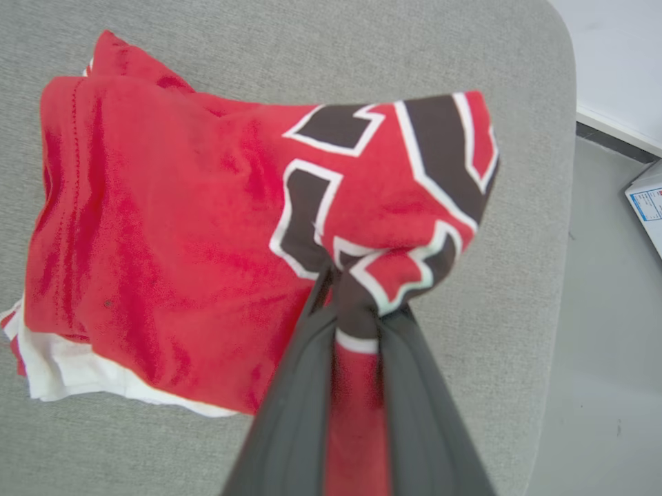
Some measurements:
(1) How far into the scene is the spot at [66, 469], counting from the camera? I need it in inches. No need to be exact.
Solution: 7 inches.
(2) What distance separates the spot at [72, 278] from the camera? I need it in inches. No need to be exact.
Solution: 6 inches.
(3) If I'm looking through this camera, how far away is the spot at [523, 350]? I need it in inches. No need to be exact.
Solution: 10 inches.
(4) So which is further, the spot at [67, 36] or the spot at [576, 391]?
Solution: The spot at [576, 391].
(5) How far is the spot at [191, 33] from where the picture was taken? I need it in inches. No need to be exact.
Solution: 8 inches.
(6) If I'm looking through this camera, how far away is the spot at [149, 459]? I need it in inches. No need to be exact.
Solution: 8 inches.
